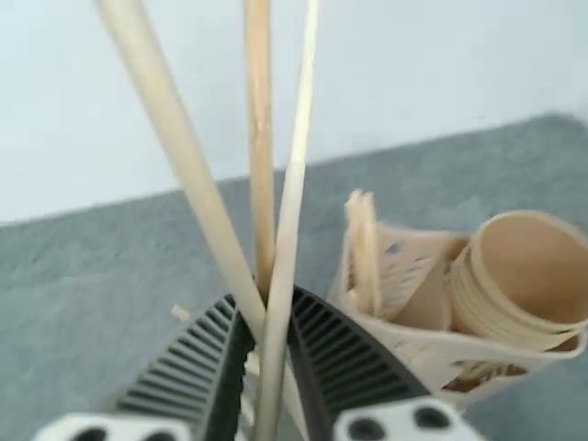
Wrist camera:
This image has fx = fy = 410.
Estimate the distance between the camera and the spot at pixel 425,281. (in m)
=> About 0.316 m.
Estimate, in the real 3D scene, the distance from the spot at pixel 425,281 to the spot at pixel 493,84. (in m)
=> About 0.364 m.
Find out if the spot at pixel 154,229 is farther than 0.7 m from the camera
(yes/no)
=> No.
